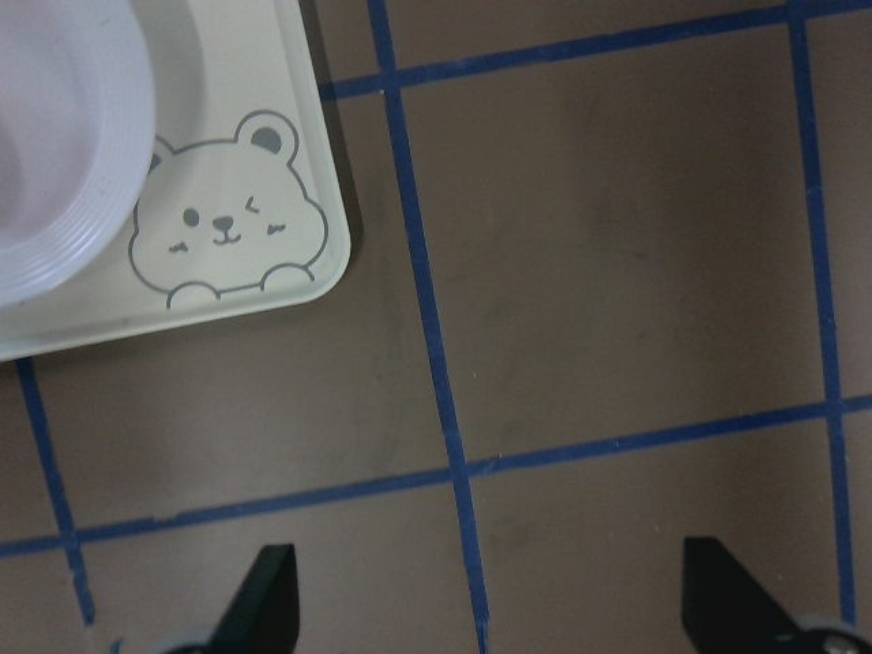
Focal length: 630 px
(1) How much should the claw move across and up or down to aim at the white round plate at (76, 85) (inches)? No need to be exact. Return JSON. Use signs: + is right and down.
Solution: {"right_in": -8, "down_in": -7}
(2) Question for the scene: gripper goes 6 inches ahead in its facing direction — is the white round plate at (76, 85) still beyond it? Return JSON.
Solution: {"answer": true}
